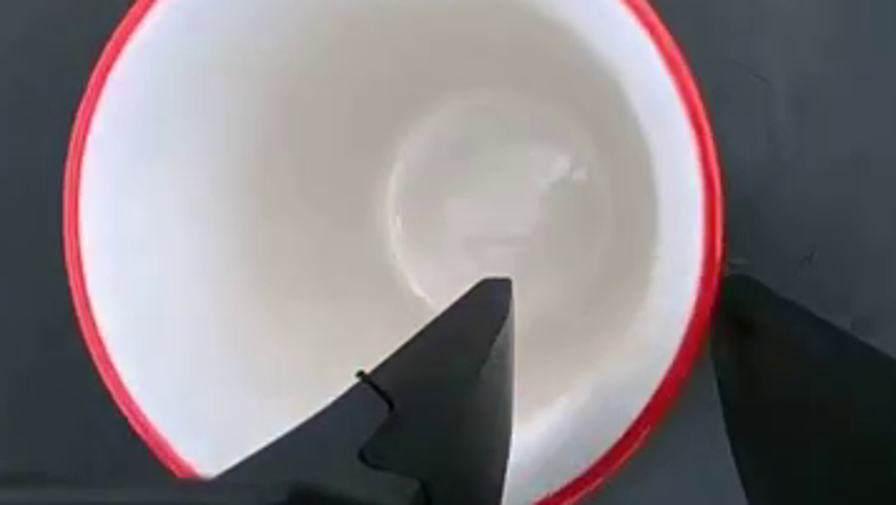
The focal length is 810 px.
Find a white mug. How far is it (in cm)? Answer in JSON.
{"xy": [392, 119], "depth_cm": 15.0}
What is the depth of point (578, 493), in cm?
9.8
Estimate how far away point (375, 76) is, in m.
0.14
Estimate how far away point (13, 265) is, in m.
0.21
